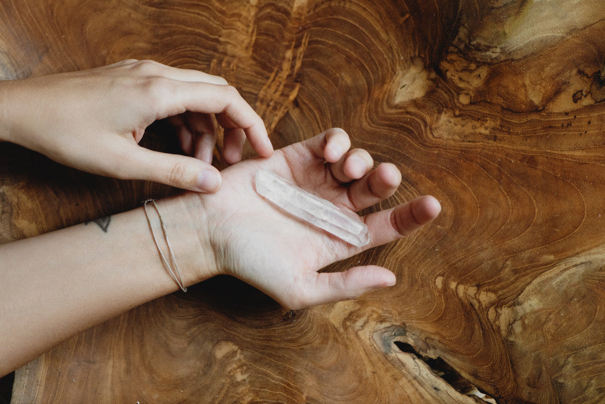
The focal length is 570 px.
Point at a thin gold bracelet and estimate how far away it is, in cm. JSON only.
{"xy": [166, 238], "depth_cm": 37.0}
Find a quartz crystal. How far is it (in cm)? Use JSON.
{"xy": [312, 208], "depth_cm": 35.9}
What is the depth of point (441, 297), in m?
0.369
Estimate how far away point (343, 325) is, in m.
0.376
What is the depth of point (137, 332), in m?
0.375
